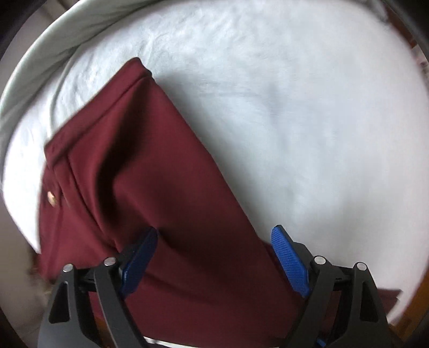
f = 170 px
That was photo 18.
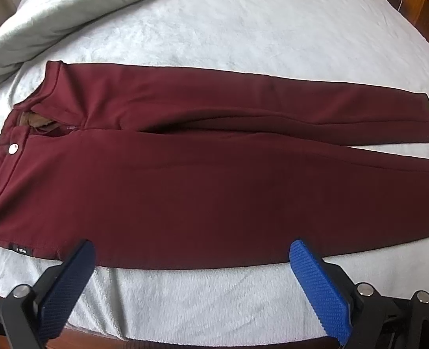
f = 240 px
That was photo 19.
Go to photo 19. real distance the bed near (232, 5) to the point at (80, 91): 52.6 cm
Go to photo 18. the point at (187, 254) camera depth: 14.0 cm
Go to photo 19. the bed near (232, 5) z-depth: 59.5 cm
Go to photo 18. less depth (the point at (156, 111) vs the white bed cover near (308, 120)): the point at (156, 111)
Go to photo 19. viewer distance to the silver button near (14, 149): 28.9 cm
